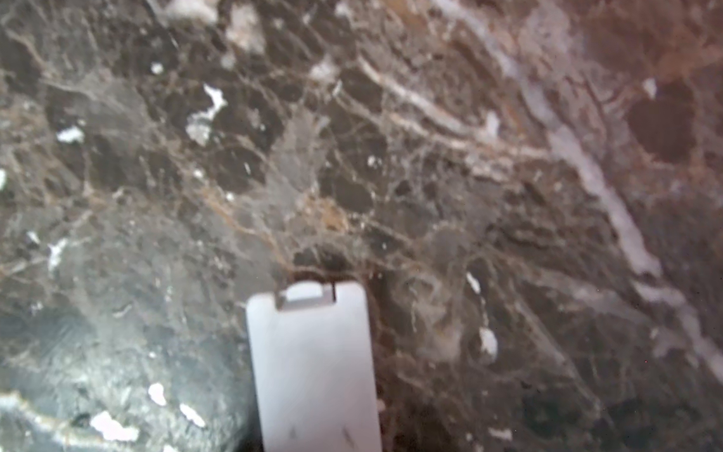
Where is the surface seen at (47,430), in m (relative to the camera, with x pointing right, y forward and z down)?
(-0.072, 0.093, 0.044)

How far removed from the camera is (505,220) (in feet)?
0.325

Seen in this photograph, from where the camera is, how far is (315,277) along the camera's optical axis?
0.317 ft

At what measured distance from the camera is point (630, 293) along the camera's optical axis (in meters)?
0.100

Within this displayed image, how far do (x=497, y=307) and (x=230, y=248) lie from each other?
62 mm

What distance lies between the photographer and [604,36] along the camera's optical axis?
10.1 cm

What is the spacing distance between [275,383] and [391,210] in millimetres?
44

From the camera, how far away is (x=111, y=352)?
3.69 inches

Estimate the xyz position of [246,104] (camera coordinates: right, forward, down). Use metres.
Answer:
(-0.026, 0.097, -0.026)

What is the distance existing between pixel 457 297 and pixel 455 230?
0.014 meters

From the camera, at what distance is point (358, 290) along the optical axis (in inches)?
3.61

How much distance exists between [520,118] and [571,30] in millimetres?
22

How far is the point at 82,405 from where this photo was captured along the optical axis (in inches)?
3.66

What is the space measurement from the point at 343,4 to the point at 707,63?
0.083 meters

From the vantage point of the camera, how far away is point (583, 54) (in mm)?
101

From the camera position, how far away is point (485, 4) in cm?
10.0

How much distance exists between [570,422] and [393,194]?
63 mm

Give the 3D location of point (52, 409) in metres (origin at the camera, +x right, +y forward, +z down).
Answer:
(-0.071, 0.093, 0.040)
